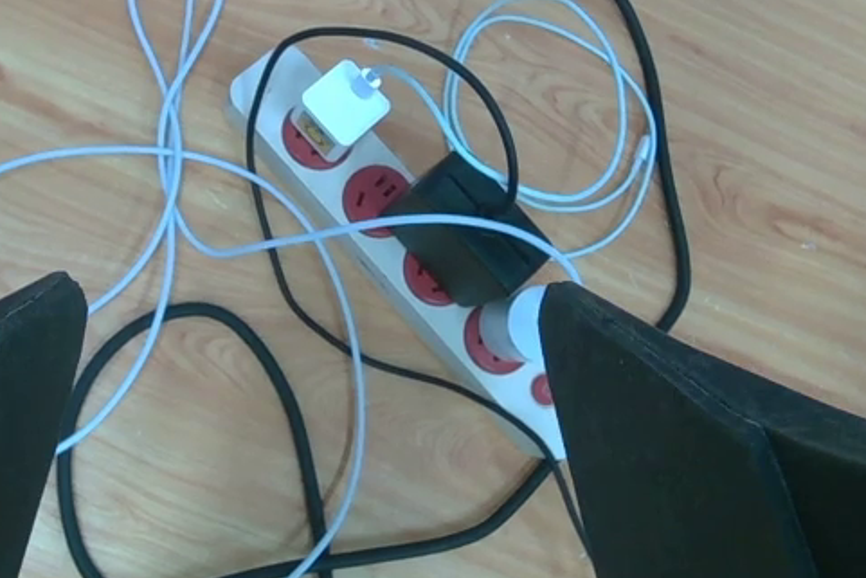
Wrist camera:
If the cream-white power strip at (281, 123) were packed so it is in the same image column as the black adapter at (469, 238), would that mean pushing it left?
No.
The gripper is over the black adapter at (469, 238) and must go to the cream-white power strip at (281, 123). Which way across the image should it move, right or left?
Left.
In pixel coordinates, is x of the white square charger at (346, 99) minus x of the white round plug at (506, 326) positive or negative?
Negative.
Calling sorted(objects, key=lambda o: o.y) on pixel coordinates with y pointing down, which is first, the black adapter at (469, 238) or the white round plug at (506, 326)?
The black adapter.
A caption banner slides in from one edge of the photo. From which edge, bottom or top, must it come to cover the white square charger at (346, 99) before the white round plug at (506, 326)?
Top.
